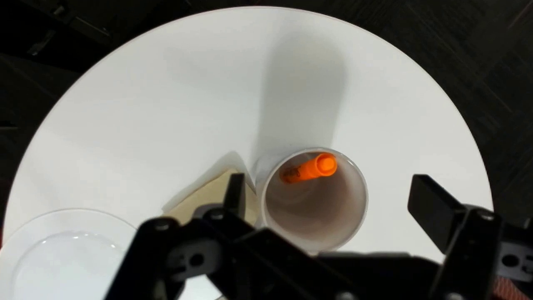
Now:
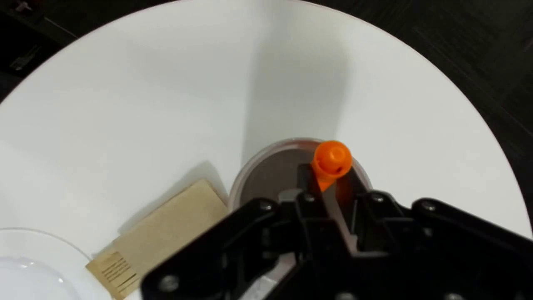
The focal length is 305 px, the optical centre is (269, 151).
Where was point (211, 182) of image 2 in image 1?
[237, 169]
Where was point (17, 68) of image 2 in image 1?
[34, 53]
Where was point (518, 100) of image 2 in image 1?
[499, 75]
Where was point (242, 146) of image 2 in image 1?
[261, 138]
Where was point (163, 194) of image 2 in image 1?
[197, 179]
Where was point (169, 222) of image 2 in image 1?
[205, 202]
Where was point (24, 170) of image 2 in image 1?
[81, 161]
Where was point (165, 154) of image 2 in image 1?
[198, 146]
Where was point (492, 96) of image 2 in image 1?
[475, 72]
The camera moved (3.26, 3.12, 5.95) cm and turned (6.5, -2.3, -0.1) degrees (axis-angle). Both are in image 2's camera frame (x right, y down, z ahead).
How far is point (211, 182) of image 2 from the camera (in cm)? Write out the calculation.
Same point in image 1: (237, 169)
Lens distortion: small
With the camera's turn undone = (237, 169) rotated by (-6.5, 2.3, 0.1) degrees = (249, 204)
Disparity in x = 249 - 211 = 38 px
Pixels from centre = 249 - 269 = -20 px
Depth = (focal length * move right - pixels from centre * move ahead) / disparity = (305 * 3.26 - (-20) * 5.95) / 38 = (994.3 - (-119)) / 38 = 1113.3 / 38 = 29.3 cm
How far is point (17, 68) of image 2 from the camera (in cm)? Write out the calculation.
Same point in image 1: (34, 53)
Lens distortion: small
With the camera's turn undone = (34, 53) rotated by (-6.5, 2.3, 0.1) degrees = (59, 92)
Disparity in x = 59 - 17 = 42 px
Pixels from centre = 59 - 269 = -210 px
Depth = (focal length * move right - pixels from centre * move ahead) / disparity = (305 * 3.26 - (-210) * 5.95) / 42 = (994.3 - (-1249.5)) / 42 = 2243.8 / 42 = 53.4 cm
